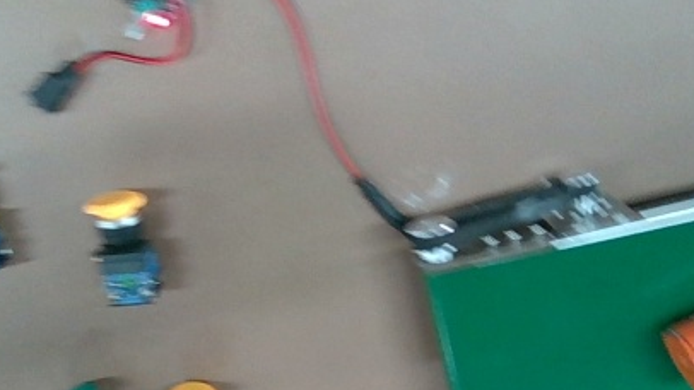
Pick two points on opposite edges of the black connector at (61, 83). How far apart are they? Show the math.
Real size ≈ 3.7 cm
Endpoints: (39, 106), (76, 68)
Apparent size = √((76 − 39)² + (106 − 68)²) = 53 px
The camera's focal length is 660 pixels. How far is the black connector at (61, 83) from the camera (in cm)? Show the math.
Distance = focal length × real size ÷ apparent size = 660 × 3.7 ÷ 53 = 46.1 cm
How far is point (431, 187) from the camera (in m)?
0.463
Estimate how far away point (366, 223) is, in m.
0.475
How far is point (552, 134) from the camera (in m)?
0.446
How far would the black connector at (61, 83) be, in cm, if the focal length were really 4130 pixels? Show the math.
Distance = focal length × real size ÷ apparent size = 4130 × 3.7 ÷ 53 = 288.3 cm
